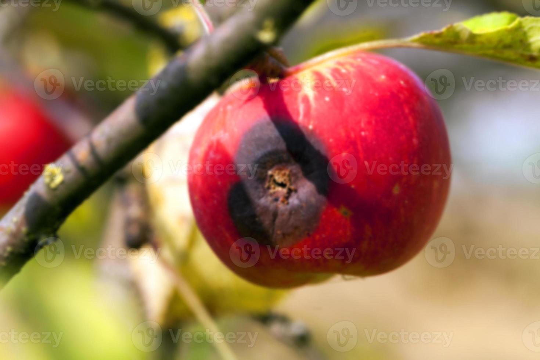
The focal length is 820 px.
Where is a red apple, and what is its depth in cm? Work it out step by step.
Position in the image: (321, 171)
Edge pixels: (196, 214), (445, 128)
Apparent size = √((445 - 196)² + (214 - 128)²) = 263 px
Real size ≈ 7.0 cm
Distance from the camera = focal length × real size / apparent size = 820 × 7.0 / 263 = 21.8 cm
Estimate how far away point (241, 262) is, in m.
0.23
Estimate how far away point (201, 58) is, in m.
0.18
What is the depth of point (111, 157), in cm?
20.6
